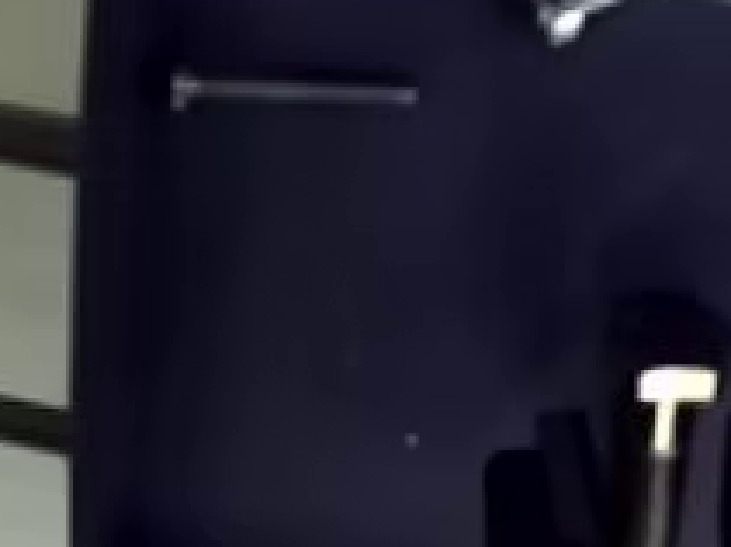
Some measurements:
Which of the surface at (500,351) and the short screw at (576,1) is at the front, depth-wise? The short screw at (576,1).
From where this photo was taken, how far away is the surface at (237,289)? 18.7cm.
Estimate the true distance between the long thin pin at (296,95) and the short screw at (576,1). 3.7cm.
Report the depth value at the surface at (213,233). 18.2cm.
